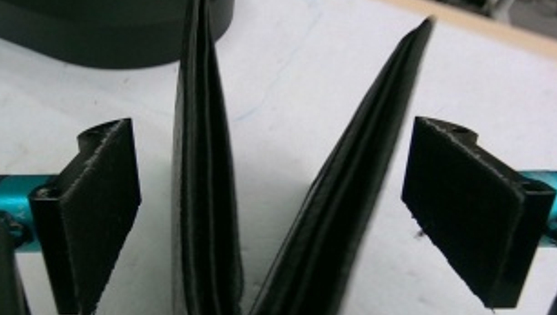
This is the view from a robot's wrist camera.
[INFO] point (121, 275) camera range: 0.147 m
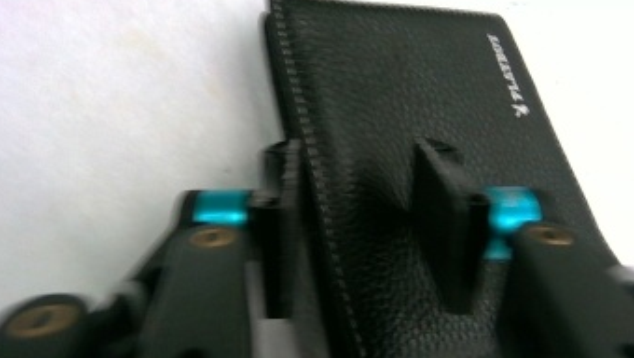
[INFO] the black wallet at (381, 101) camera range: 0.112 m
